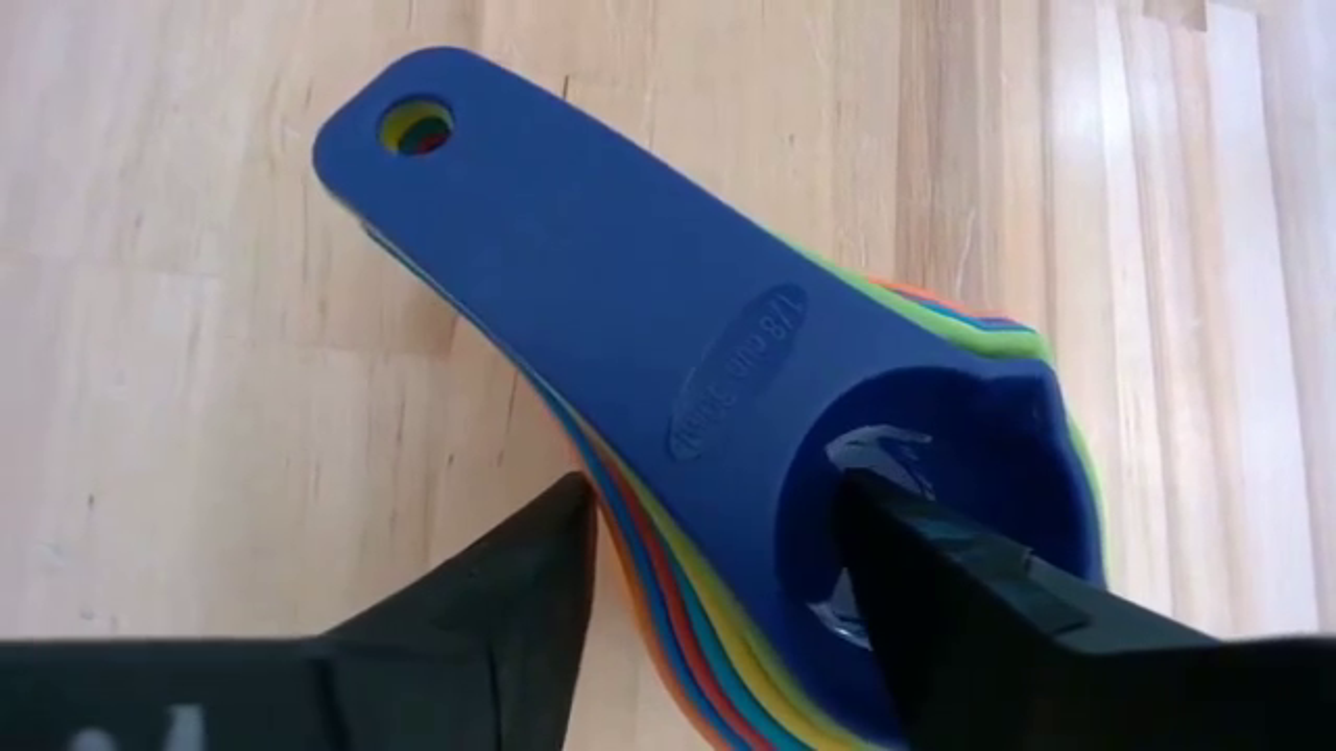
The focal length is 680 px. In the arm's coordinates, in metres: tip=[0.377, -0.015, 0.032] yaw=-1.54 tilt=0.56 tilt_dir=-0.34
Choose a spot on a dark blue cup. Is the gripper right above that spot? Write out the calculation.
Dark blue cup: at (687, 376)
Where the gripper would land: (725, 494)
Offset right in the image ≈ -0.015 m
Offset up in the image ≈ 0.014 m
Image right, in the arm's axes = (cos(yaw), sin(yaw)) = (cos(-1.54), sin(-1.54)) = (0.031, -1.000)
Image up, in the arm's axes = (-sin(yaw), cos(yaw)) = (1.000, 0.031)
Move = offset right * image right + offset up * image up = -0.015 * (0.031, -1.000) + 0.014 * (1.000, 0.031) = (0.014, 0.015) m
Target = tip + move = (0.377, -0.015) + (0.014, 0.015) = (0.391, 0.000) m
Length of the move = sqrt(0.014^2 + 0.015^2) = 0.021 m
Lined up (within 0.02 m)? 0.021 >= 0.02, so no
